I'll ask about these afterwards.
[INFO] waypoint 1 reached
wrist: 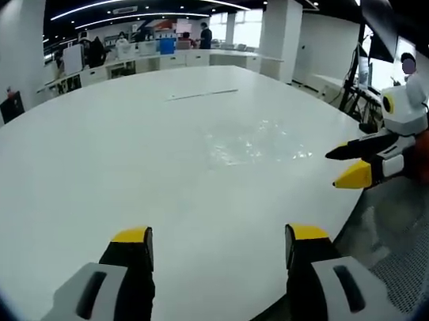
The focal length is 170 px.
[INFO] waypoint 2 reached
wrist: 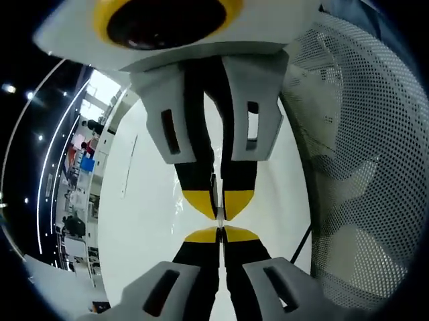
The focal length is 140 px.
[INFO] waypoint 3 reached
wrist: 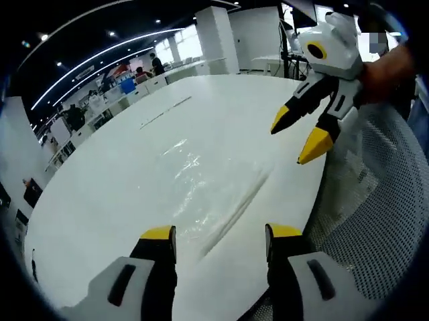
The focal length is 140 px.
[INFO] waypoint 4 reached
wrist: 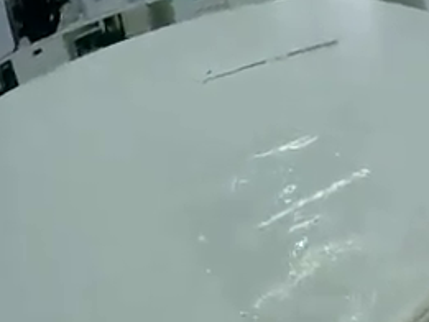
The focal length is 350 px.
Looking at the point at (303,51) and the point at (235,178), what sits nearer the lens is the point at (235,178).
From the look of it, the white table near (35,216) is 0.374 metres from the camera.
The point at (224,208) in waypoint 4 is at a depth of 0.307 metres.
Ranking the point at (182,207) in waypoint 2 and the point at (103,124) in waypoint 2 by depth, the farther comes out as the point at (103,124) in waypoint 2.
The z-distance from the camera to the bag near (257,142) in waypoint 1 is 0.369 metres.
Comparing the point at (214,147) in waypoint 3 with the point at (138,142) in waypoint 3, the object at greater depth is the point at (138,142) in waypoint 3.
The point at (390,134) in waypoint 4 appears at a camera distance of 0.344 metres.
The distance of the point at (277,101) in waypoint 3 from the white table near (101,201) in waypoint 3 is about 0.629 metres.
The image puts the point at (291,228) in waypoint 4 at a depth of 0.267 metres.
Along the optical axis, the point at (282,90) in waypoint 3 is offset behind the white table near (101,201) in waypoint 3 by 0.264 metres.
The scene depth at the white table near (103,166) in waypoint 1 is 0.276 metres.
